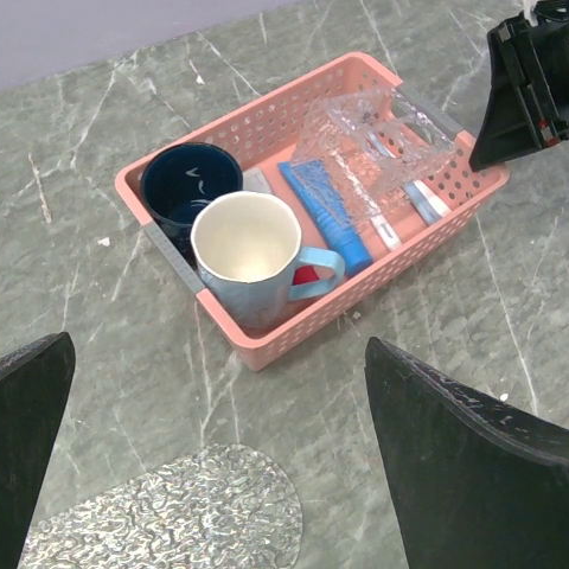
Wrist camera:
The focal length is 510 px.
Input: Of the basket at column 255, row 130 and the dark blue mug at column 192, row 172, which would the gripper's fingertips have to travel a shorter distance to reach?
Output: dark blue mug
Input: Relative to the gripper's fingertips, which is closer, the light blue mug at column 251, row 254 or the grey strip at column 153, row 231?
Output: light blue mug
